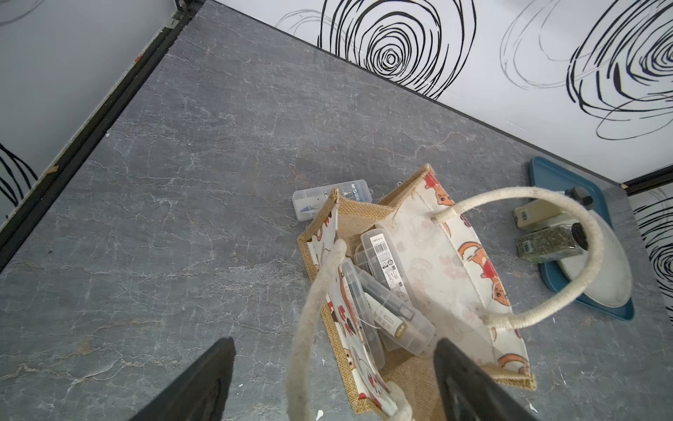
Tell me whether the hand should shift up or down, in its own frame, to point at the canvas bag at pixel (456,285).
down

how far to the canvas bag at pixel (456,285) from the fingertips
23.0cm

